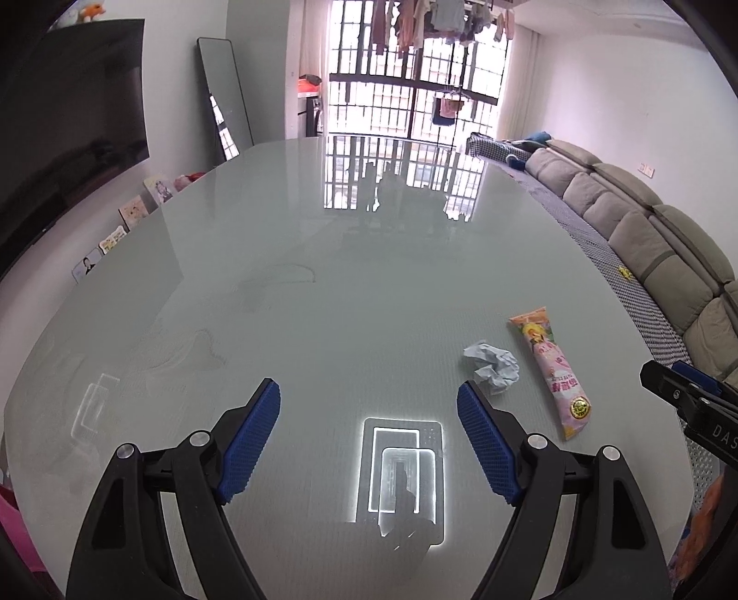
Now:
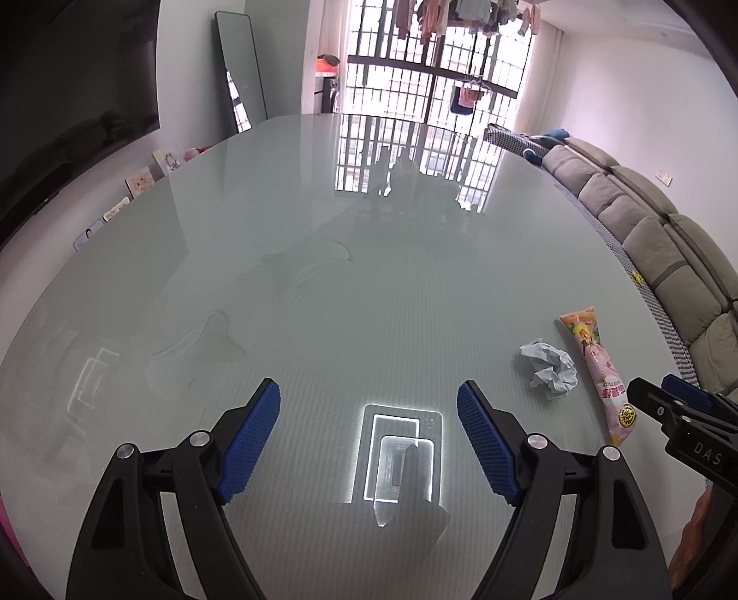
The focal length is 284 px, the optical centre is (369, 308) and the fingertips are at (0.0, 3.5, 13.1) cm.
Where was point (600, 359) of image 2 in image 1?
[549, 355]
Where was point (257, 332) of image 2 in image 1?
[241, 347]
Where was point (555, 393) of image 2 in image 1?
[496, 389]
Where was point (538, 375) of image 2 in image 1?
[478, 373]
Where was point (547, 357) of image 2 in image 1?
[485, 356]
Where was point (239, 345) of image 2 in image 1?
[227, 362]
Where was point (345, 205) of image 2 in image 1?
[334, 222]
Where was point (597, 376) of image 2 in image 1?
[546, 372]
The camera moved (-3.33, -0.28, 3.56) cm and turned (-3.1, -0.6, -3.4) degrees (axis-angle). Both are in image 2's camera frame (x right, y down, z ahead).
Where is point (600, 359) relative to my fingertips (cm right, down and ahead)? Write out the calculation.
Same point in image 1: (549, 355)
Lens distortion: too large to triangulate
Depth by eye ~ 17.2 cm
Right of the camera ~ 18.8 cm
Down from the camera ~ 4.2 cm
Offset = (right, down, depth) - fingertips = (18.8, 4.2, 17.2) - (0.0, 3.5, 13.1) = (18.8, 0.7, 4.1) cm
Is that point where the fingertips would close? no
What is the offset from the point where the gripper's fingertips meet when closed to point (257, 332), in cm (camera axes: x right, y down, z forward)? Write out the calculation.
Same point in image 1: (241, 347)
Lens distortion: too large to triangulate
Depth by eye ~ 17.8 cm
Right of the camera ~ -7.4 cm
Down from the camera ~ 1.6 cm
Offset = (right, down, depth) - fingertips = (-7.4, 1.6, 17.8) - (0.0, 3.5, 13.1) = (-7.4, -1.9, 4.7) cm
Is that point where the fingertips would close? no
